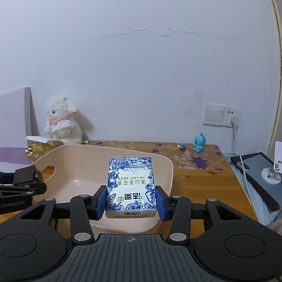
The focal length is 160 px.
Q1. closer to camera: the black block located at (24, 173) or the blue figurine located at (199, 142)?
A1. the black block

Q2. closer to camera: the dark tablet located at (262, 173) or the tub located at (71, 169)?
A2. the tub

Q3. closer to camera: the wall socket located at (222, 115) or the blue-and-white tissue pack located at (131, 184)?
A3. the blue-and-white tissue pack

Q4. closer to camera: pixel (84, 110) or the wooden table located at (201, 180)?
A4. the wooden table located at (201, 180)

